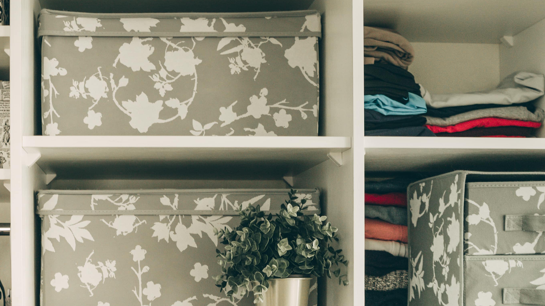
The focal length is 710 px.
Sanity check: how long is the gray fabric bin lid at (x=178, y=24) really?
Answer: 0.51 metres.
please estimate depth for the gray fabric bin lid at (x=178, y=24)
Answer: 1.29 metres.
